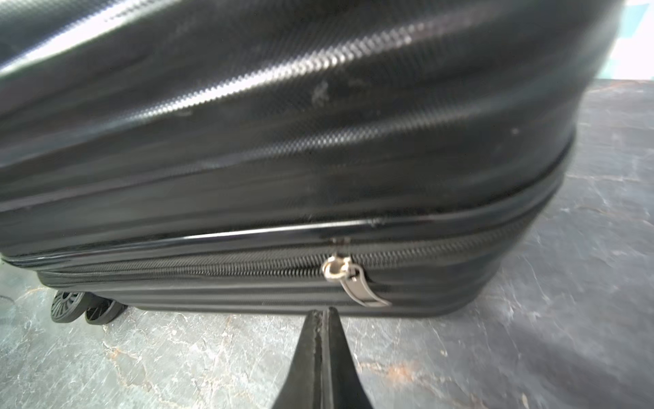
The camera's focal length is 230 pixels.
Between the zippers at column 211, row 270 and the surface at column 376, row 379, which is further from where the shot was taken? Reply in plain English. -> Looks like the surface at column 376, row 379.
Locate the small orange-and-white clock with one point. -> The camera can't see the small orange-and-white clock from here.
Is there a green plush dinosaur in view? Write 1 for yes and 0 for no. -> 0
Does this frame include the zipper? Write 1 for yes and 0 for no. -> 1
